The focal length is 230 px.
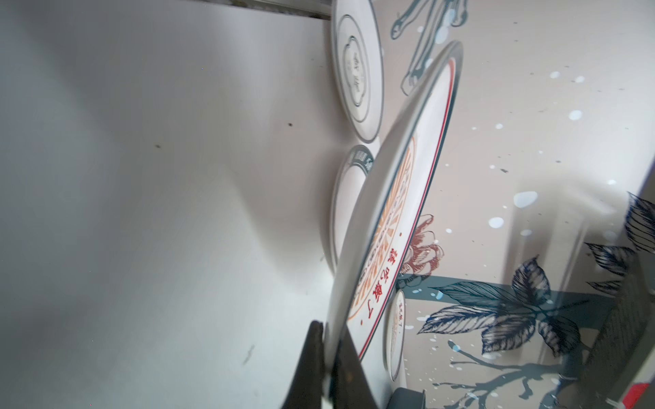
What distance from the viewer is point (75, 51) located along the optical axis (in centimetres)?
7.7

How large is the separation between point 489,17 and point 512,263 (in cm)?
41.6

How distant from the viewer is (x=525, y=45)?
1.016ft

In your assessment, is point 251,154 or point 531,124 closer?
point 251,154

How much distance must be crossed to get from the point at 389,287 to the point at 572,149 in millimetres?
385

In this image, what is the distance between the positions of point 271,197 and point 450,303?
0.593 metres

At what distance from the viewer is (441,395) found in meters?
0.772

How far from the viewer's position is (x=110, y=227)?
88mm

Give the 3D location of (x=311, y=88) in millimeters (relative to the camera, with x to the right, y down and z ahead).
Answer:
(-14, -97, 214)

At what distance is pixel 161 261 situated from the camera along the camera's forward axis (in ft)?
0.342

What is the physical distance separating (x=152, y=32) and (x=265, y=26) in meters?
0.082

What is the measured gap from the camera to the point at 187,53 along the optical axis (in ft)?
0.359

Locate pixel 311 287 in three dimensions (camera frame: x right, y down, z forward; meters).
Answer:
(-0.014, 0.079, 0.222)

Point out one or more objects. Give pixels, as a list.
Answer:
- sunburst plate (396, 212)

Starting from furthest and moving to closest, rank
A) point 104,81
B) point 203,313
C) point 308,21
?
point 308,21
point 203,313
point 104,81

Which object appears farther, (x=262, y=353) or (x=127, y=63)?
(x=262, y=353)

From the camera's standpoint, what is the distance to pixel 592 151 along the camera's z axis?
335mm

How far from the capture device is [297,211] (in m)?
0.198
